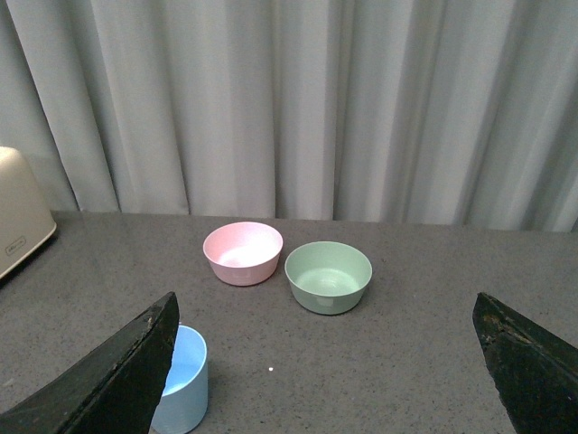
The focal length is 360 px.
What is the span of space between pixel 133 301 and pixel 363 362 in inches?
12.62

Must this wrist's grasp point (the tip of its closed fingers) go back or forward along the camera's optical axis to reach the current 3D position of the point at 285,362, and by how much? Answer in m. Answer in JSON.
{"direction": "forward", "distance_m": 0.313}

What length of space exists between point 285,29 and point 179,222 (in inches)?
15.26

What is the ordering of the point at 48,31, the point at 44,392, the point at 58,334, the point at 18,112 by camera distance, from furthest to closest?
1. the point at 18,112
2. the point at 48,31
3. the point at 58,334
4. the point at 44,392

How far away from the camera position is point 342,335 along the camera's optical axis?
446 millimetres

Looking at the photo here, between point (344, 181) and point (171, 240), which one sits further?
point (344, 181)

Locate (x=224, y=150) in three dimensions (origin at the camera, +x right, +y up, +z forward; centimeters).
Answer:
(-11.6, 12.6, 63.9)

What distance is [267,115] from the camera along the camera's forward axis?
613mm

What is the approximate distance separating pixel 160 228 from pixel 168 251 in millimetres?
86

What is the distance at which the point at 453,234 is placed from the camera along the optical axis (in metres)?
0.656

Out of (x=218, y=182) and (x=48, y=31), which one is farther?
(x=218, y=182)

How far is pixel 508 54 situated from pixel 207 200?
56.6cm

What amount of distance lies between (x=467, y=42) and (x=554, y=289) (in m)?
0.395

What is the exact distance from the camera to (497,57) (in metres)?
0.533

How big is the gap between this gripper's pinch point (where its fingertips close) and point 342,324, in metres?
0.385

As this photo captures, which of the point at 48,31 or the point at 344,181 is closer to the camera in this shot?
the point at 48,31

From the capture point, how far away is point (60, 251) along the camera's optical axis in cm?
60.7

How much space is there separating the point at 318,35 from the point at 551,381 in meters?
0.554

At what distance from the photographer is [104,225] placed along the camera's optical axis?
26.72 inches

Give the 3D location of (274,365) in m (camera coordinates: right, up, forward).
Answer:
(-0.018, -0.165, 0.410)

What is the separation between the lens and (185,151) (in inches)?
26.06

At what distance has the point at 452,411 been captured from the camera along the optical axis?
0.362 metres

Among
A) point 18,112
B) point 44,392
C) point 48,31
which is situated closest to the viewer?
point 44,392

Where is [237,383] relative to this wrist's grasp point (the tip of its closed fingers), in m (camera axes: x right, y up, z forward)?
(-0.064, -0.154, 0.289)

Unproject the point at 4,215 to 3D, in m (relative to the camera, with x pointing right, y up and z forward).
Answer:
(-0.422, 0.008, 0.527)

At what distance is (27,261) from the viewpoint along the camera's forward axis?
22.95 inches

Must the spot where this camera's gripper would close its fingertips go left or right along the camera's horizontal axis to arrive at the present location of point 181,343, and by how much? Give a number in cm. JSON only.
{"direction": "left", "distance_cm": 11.8}
